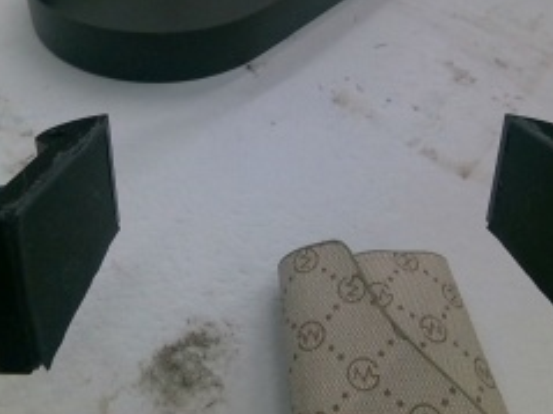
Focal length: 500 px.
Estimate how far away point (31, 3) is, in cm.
26.0
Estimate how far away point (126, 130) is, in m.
0.23
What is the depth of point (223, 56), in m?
0.26
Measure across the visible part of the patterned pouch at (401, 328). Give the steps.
Physical size ~ 5.9 cm
Edge pixels: (281, 328), (473, 328)
Size in pixels = 473 - 281 = 192 px
